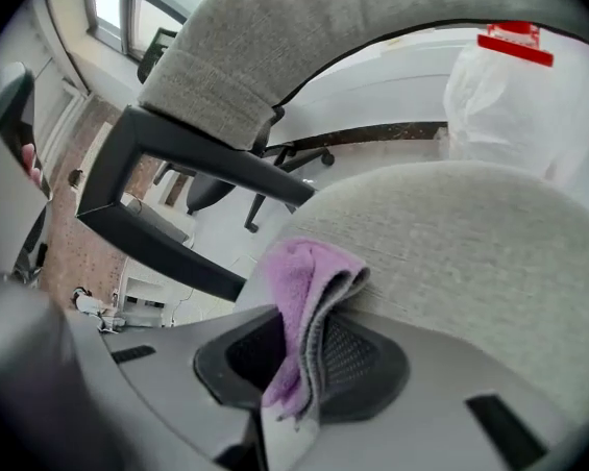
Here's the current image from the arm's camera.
Range to pixel (298, 321)? Tell me briefly.
Roughly 9.2 centimetres.
Tell me whether pixel (215, 271) is closer to the camera than pixel (329, 95).
Yes
Can you tell how far pixel (356, 169) is from the camera? Tell me briefly.
Close to 68.9 centimetres.
distance camera pixel (424, 157)
Tell me briefly.
48.5 centimetres, roughly.
I'm wondering how far pixel (215, 271) is from pixel (231, 241). Tell me briefly.
Straight line: 108.0 centimetres.
Compare the depth of pixel (231, 241) and pixel (401, 126). Which is farther? Answer in a sentence.
Pixel (231, 241) sits farther back.
